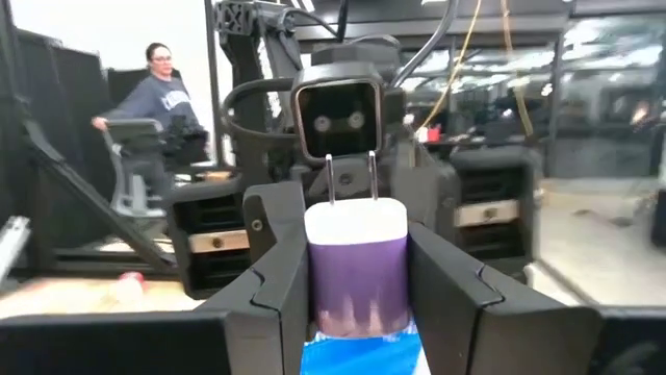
Taking depth into account, the point at (301, 332) and the point at (163, 254) are 54 centimetres apart.
Looking through the camera, the point at (457, 84) is about 378 centimetres away.
distance from the point at (578, 149) to the point at (76, 26) is roughly 510 centimetres
The image puts the point at (370, 245) at a depth of 9 centimetres.
The vector from the point at (370, 245) to the point at (43, 19) has a length of 407 centimetres.
